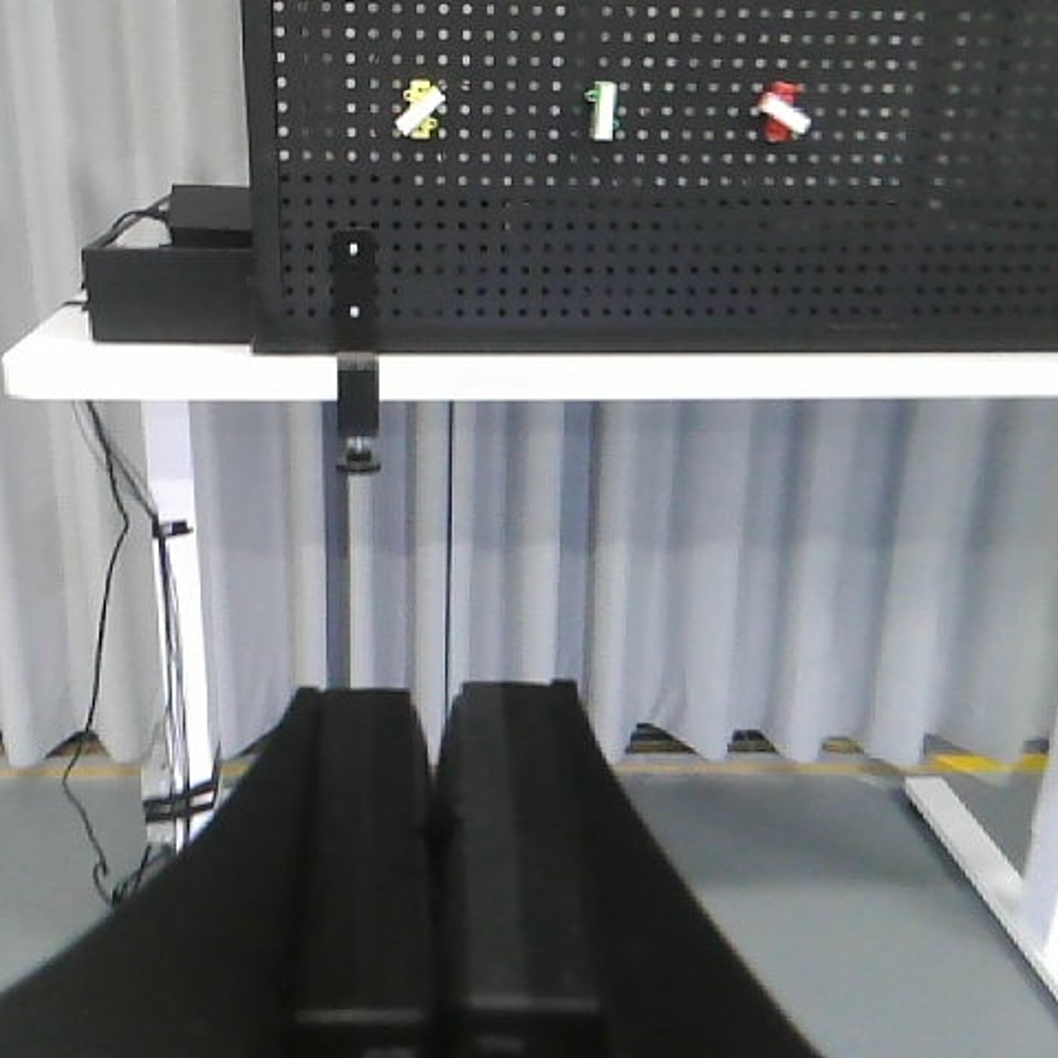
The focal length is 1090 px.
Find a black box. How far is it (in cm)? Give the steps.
Pixel: (177, 292)
Edges: (84, 265), (252, 265)
Apparent size = 252 - 84 = 168 px
Real size ~ 12.4 cm
Distance = focal length * real size / apparent size = 1090 * 12.4 / 168 = 80.5 cm
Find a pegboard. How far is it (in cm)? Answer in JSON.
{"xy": [966, 199], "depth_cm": 81.6}
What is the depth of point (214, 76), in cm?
140.1
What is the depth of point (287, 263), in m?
0.80
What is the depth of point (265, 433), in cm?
156.7
